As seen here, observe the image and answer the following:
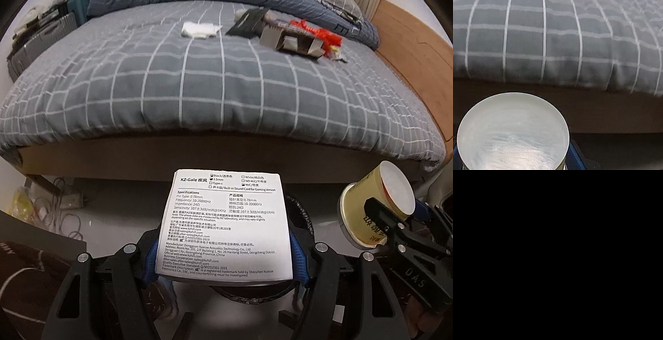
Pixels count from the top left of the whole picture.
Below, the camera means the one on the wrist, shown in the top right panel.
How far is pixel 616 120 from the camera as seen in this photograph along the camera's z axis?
38.9cm

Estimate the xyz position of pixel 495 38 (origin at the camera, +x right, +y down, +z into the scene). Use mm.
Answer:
(-76, -60, 209)

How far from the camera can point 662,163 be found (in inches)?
27.06

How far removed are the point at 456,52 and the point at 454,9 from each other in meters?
0.07

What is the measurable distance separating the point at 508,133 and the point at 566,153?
3.4 centimetres

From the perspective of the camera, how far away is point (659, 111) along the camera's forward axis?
14.85 inches

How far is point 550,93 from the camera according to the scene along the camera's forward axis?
0.970ft

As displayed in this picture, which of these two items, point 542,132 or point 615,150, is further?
point 615,150

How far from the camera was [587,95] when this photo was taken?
1.007 ft

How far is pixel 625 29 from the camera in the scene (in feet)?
0.84

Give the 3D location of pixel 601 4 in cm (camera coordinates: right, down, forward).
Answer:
(8.5, -14.4, 29.5)

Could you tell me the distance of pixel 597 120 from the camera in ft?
1.25

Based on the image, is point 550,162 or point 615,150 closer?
point 550,162

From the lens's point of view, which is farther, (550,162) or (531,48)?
(531,48)

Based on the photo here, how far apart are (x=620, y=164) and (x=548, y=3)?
2.152ft

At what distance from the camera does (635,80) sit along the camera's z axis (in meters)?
0.26

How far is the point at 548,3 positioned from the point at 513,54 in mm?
105
